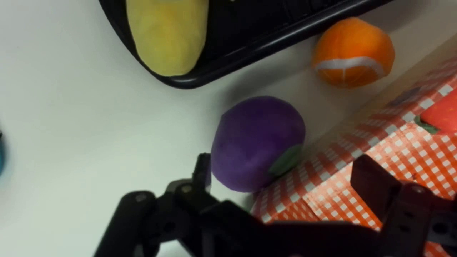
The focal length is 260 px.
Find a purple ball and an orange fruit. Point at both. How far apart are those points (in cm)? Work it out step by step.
Purple ball: at (255, 143), depth: about 18.5 cm
Orange fruit: at (353, 53), depth: about 17.5 cm
Offset in the image plane: about 8.9 cm
Depth offset = 18.5 - 17.5 = 1.0 cm
Distance = sqrt(offset in the image plane^2 + depth offset^2) = sqrt(8.9^2 + 1.0^2) = 9.0 cm
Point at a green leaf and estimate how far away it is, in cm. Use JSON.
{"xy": [429, 126], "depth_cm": 20.2}
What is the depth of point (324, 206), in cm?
25.1
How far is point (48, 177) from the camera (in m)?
0.271
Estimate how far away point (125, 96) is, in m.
0.244
